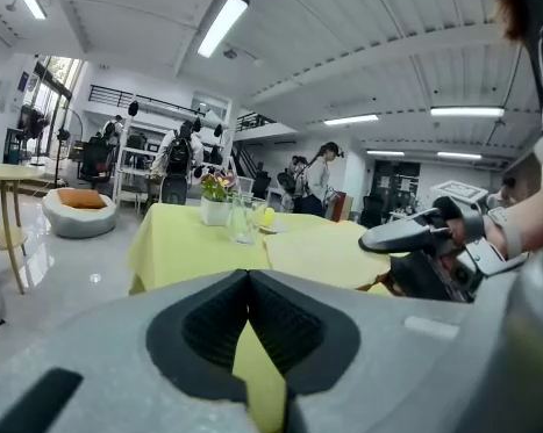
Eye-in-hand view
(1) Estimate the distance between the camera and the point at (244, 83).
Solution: About 2.94m.
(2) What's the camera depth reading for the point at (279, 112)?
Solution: About 4.17m.
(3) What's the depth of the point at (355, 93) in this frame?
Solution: About 2.73m.
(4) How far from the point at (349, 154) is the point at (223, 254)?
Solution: About 5.40m.
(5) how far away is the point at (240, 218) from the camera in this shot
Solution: About 0.38m.
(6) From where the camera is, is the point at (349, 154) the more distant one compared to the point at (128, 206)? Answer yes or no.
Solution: Yes.
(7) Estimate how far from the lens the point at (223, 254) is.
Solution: About 0.31m.
